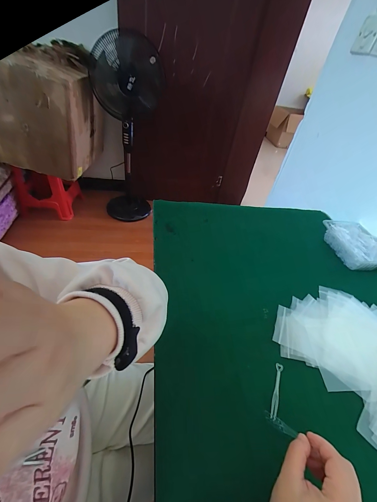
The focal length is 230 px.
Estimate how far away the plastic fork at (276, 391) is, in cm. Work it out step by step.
Edge pixels: (279, 363), (273, 419)
Actual span ≈ 9.0 cm
Apparent span = √((279 - 273)² + (419 - 363)²) = 56 px
Depth = focal length · actual span / apparent span = 230 · 9.0 / 56 = 37.0 cm
